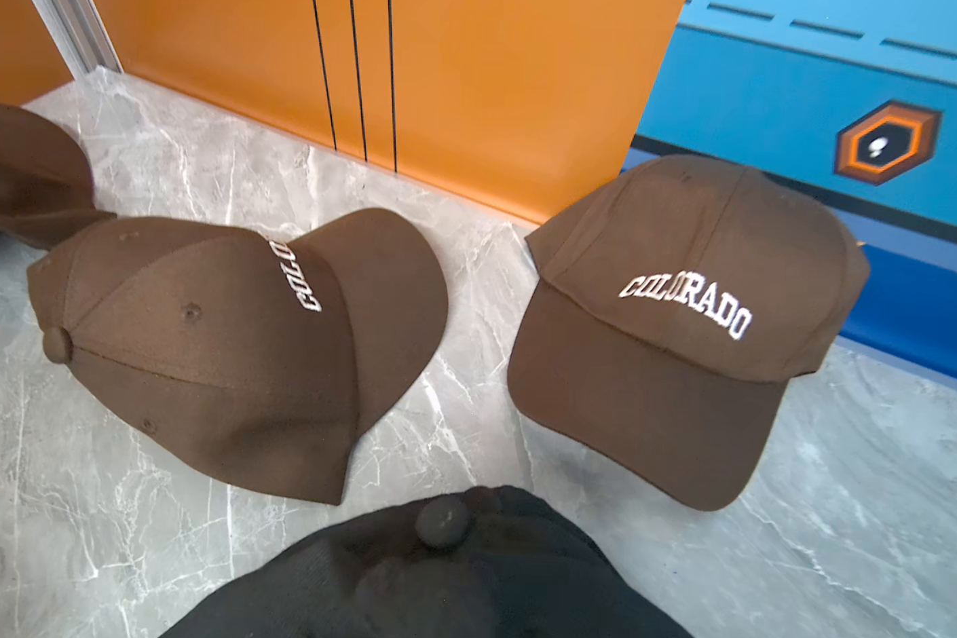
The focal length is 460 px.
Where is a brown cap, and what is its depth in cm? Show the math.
Pixel: (703, 272)
Opposite edges: (593, 448), (747, 168)
Span in the image = √((747 - 593)² + (448 - 168)²) = 320 px
True span ≈ 18.2 cm
Depth = focal length × true span / span in the image = 460 × 18.2 / 320 = 26.2 cm
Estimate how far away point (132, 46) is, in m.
0.522
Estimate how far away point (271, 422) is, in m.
0.228
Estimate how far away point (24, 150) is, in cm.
38.2
